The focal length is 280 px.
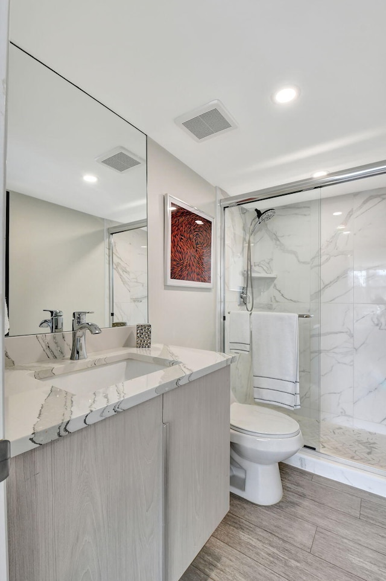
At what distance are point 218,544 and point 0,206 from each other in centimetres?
168

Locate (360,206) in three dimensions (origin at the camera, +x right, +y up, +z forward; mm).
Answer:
(1527, 765, 2557)

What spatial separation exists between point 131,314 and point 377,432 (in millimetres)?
2365

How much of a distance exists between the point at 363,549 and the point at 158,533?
3.63 feet

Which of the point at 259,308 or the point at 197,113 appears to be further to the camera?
the point at 259,308

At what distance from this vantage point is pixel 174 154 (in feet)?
6.07

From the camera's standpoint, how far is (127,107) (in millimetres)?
1413

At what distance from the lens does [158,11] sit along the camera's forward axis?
0.95m

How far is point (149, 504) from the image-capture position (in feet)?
2.73

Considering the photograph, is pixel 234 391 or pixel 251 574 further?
pixel 234 391

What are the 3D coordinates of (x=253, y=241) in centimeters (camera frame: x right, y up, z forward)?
(47, 38, 216)

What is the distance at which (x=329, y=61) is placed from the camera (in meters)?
1.14

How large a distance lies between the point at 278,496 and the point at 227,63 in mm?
2211

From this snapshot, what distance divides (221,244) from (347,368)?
1.64 metres

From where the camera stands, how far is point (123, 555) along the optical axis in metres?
0.75

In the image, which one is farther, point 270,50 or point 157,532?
point 270,50

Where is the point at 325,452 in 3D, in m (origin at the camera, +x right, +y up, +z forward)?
(0.93, -1.13, 1.96)

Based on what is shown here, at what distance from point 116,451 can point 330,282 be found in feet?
8.26

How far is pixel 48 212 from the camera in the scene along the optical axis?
120 cm

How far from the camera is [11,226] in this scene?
1063 millimetres

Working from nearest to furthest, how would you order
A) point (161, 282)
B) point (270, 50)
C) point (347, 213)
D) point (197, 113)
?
point (270, 50)
point (197, 113)
point (161, 282)
point (347, 213)

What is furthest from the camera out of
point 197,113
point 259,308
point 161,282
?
point 259,308

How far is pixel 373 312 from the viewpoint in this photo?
247 cm
